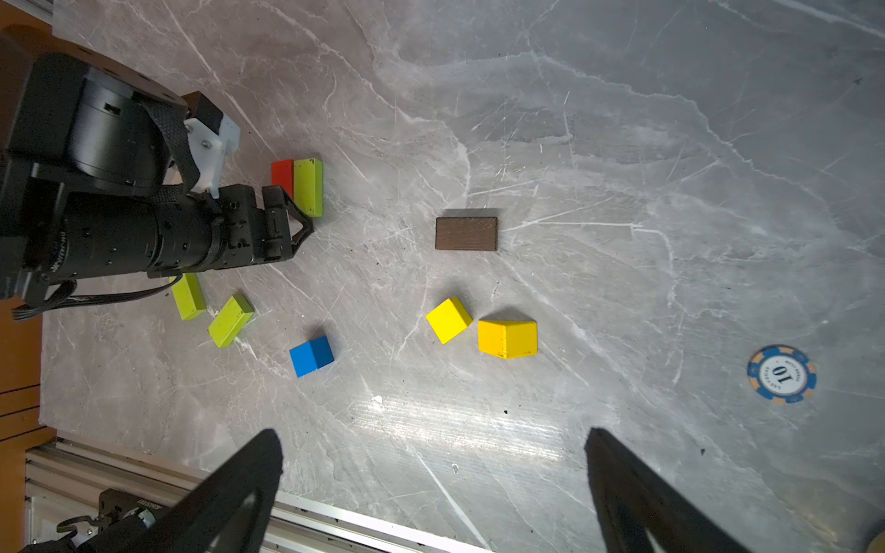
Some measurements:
- Should the hand be moved left or right to match up with the brown bar near column 462, row 233?
= right
- Is the blue cube near column 311, row 355 less than 21 in from where the fingers end?
= yes
- Would the hand remain short of the blue poker chip near column 781, row 373 following a 7 in forward move along its axis?
= no
- What's the sideways correction so the jaws line up with the yellow cube near column 450, row 319, in inches? Digits only. Positive means left.
= -0.7
- With 20 in more along my pointing direction, would I still be short of the brown bar near column 462, row 233?
= no
- If we only count the gripper's forward direction, how far is the yellow cube near column 450, row 319 from the fingertips, in inches? Digits only.
= 6.8
